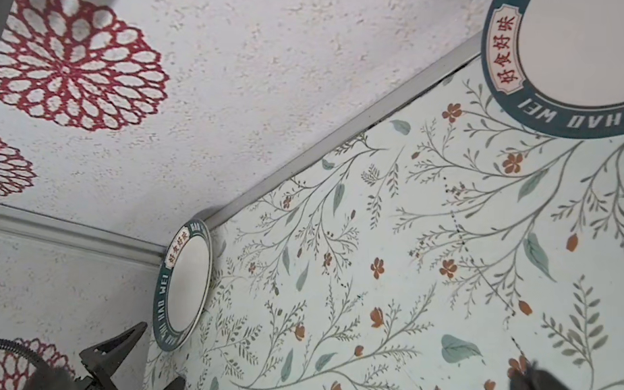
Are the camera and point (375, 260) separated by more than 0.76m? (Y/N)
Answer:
N.
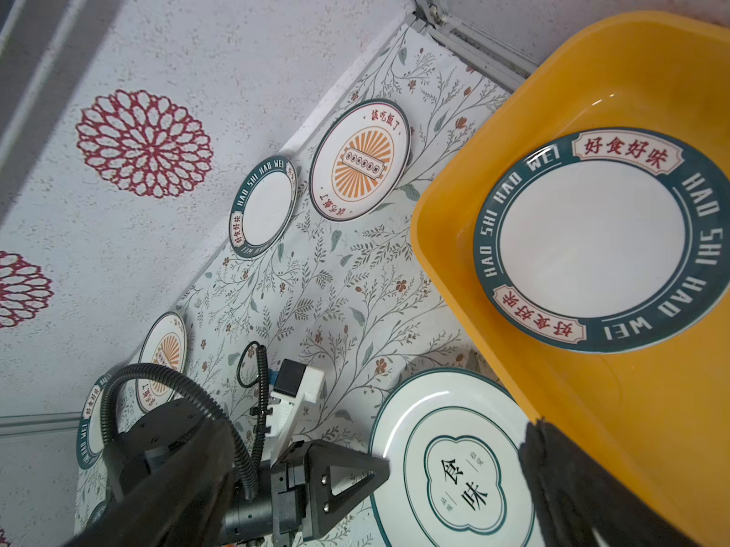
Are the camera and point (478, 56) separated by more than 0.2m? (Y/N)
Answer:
Y.
